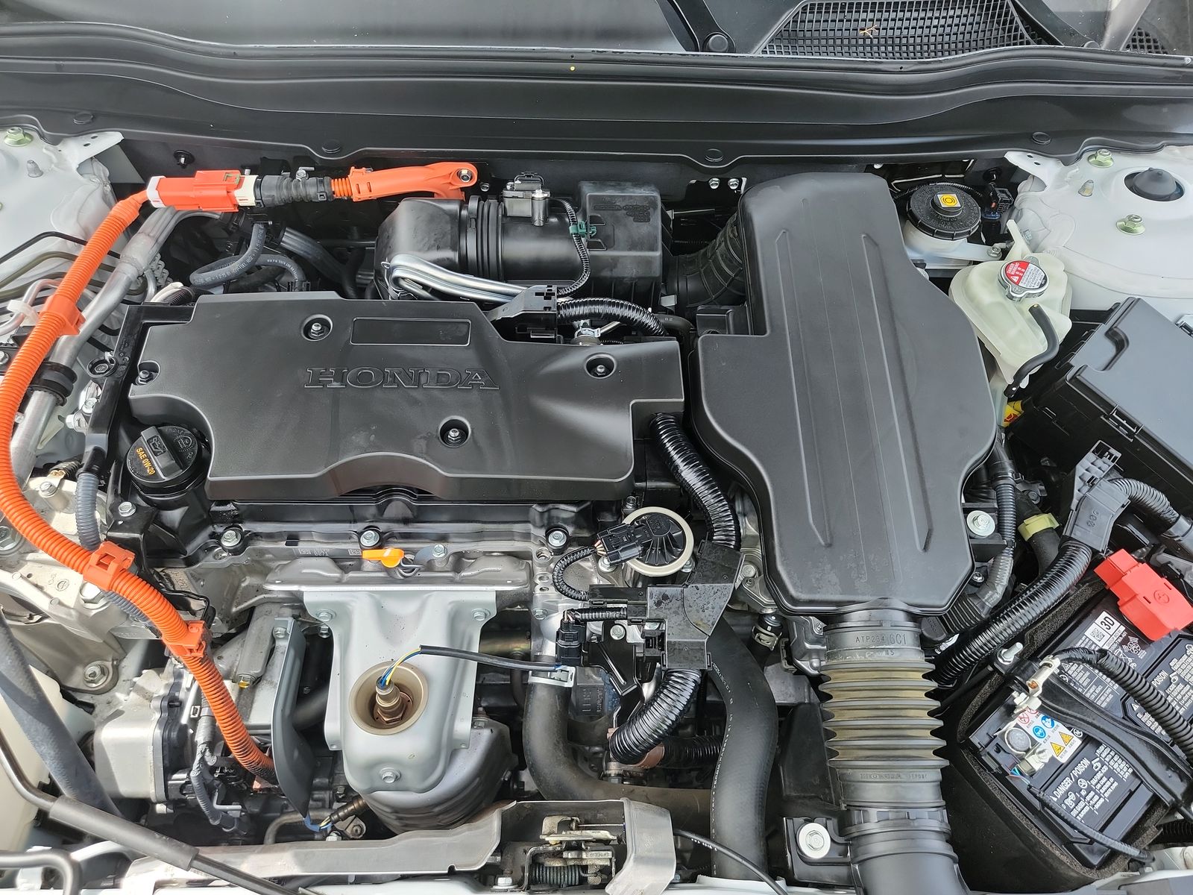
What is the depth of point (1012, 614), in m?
0.66
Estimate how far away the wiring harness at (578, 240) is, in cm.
74.5
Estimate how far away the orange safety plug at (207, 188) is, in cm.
73.2
